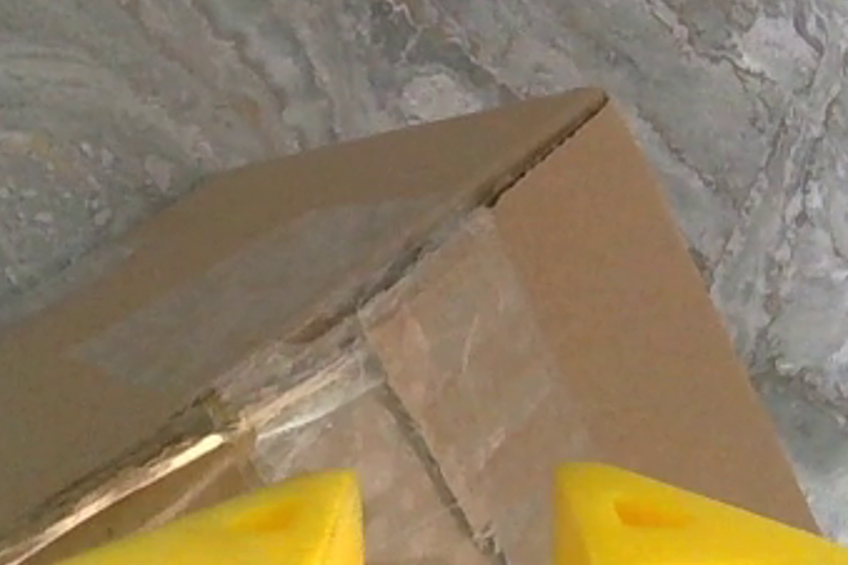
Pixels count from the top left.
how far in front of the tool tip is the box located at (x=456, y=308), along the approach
5.0 centimeters

